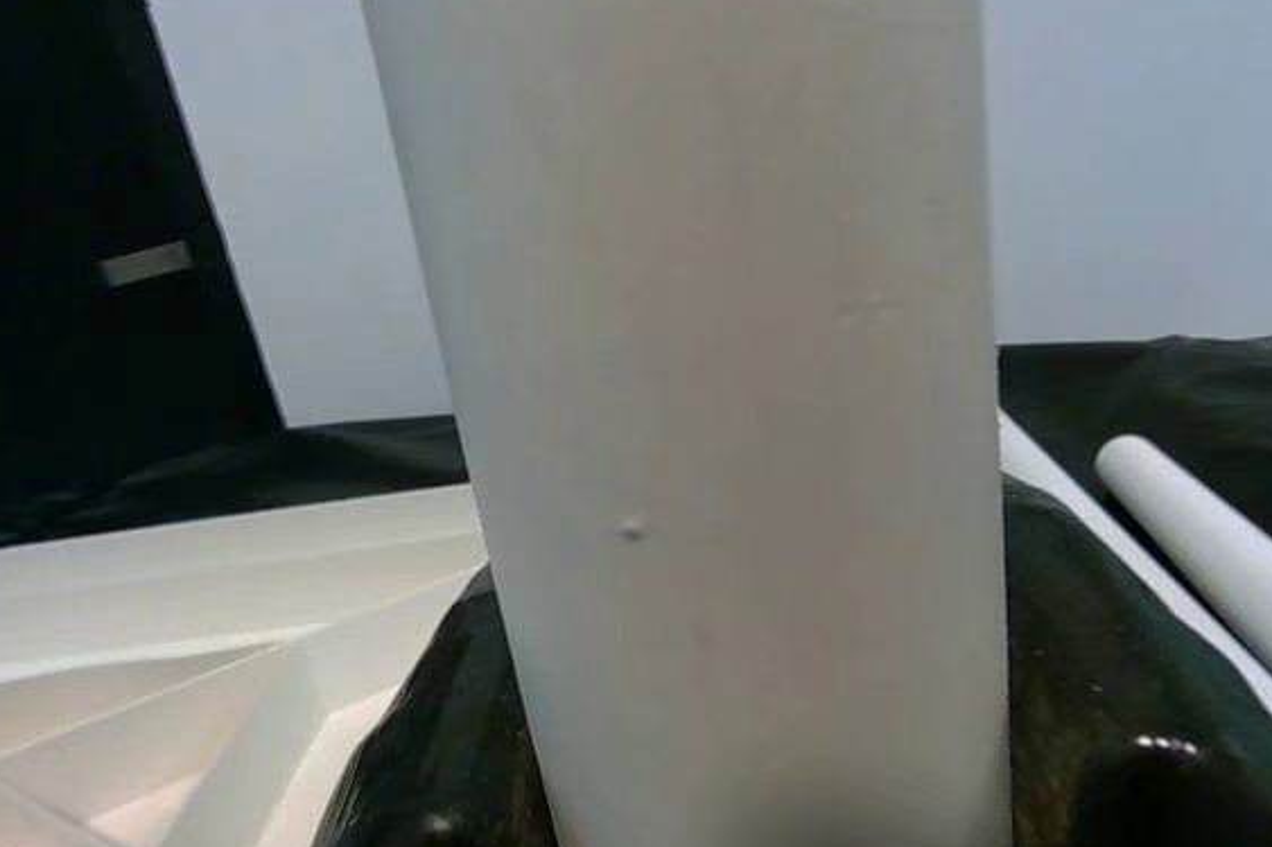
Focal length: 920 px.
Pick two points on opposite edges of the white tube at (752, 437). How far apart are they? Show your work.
Physical span ≈ 3.4 cm
Endpoints: (468, 449), (992, 427)
Span in pixels = sqrt((992 - 468)^2 + (449 - 427)^2) = 524 px
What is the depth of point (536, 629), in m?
0.060
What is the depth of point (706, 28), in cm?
5.1
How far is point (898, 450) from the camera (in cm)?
5.5
